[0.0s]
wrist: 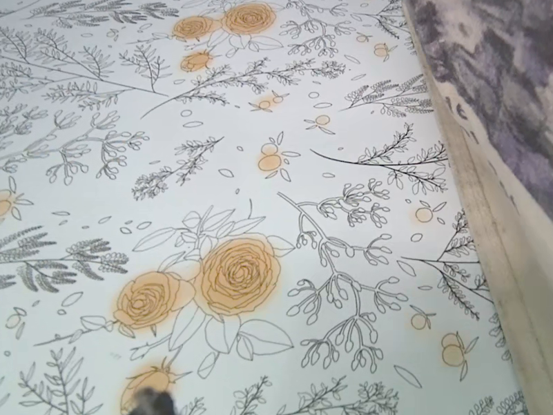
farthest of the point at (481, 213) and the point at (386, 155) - the point at (386, 155)
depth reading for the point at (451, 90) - 184 mm
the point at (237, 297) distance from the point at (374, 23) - 220 mm
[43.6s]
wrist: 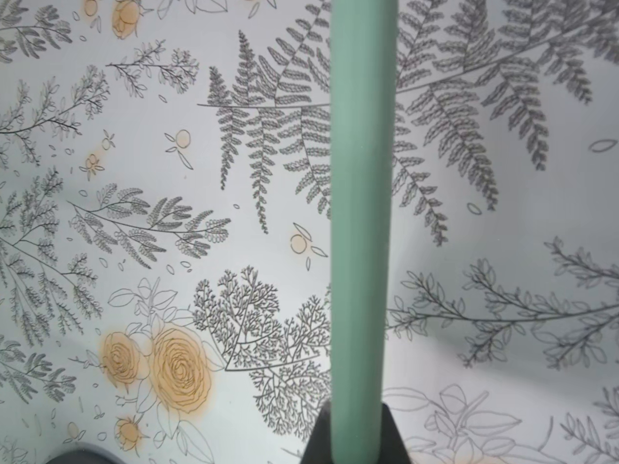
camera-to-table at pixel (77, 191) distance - 197 mm
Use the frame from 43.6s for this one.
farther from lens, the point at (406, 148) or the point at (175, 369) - the point at (175, 369)
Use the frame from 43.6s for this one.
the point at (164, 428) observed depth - 178 mm
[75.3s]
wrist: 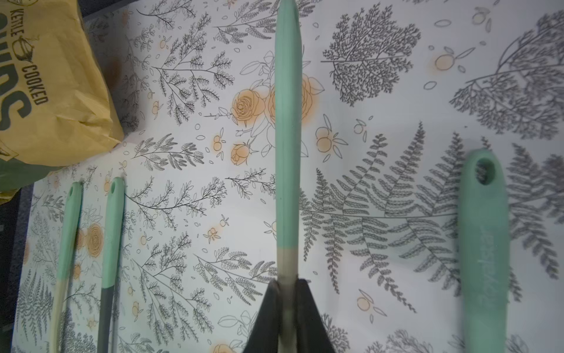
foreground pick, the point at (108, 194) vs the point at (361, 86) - the point at (361, 86)
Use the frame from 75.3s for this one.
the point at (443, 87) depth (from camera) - 115 mm
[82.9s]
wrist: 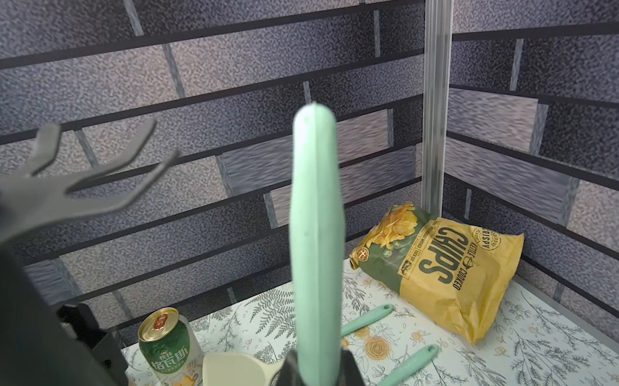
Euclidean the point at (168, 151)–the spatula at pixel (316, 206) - 498 mm
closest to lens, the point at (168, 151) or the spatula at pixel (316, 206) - the spatula at pixel (316, 206)
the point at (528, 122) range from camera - 473 mm
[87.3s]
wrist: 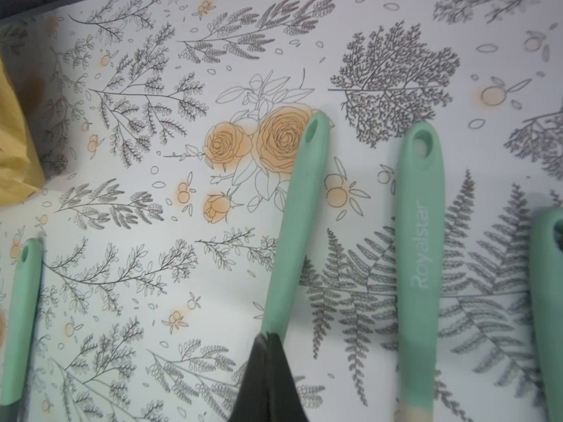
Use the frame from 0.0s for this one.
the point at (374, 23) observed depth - 340 mm
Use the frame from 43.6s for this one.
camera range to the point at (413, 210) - 114 mm
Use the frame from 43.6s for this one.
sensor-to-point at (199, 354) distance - 164 mm
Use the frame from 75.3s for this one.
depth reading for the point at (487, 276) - 95 mm
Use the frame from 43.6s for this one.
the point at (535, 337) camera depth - 98 mm
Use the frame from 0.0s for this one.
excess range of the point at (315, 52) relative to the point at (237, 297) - 95 mm
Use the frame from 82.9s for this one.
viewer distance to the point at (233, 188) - 552 mm
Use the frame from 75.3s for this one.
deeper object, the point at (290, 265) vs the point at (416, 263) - the point at (416, 263)
